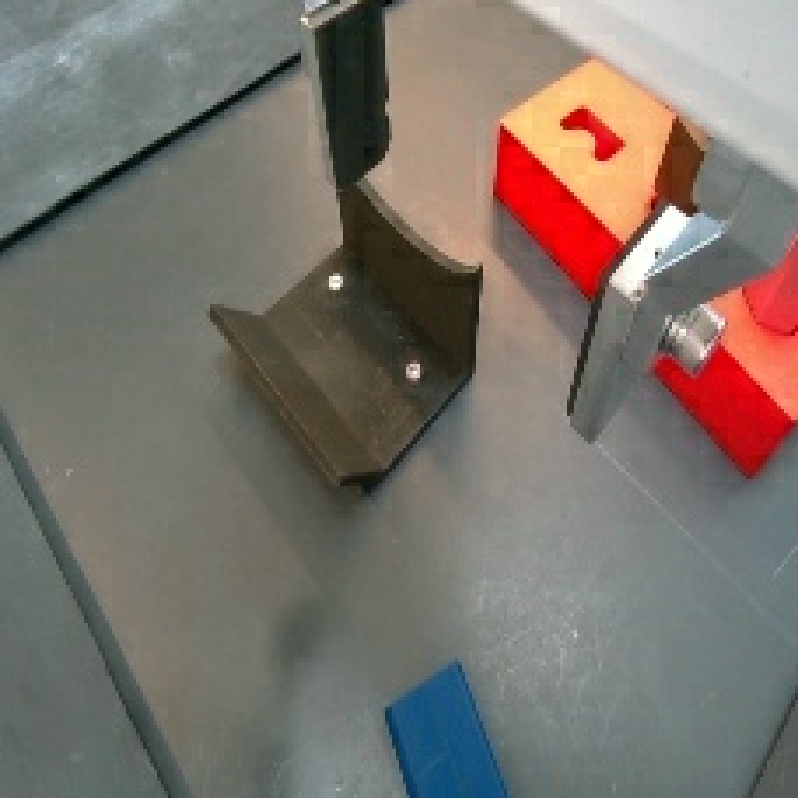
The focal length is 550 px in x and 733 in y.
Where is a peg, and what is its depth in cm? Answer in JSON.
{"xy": [449, 747], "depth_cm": 24.1}
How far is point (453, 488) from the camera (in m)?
0.312
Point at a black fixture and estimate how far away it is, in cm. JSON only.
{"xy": [355, 362], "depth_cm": 34.0}
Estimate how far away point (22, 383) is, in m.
0.340
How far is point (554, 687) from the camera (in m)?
0.266
